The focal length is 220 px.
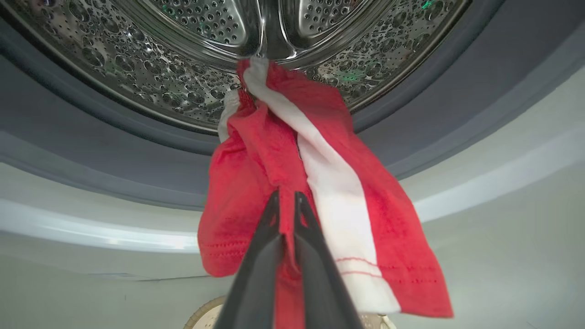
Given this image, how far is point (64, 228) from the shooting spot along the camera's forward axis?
172mm

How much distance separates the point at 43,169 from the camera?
0.12 meters

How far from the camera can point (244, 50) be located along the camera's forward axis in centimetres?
39.2

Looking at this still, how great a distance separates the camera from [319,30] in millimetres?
401

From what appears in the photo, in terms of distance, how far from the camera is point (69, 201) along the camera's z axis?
0.519ft

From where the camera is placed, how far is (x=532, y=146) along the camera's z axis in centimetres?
14.2

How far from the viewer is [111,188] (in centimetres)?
14.8

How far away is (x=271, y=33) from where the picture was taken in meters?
0.40
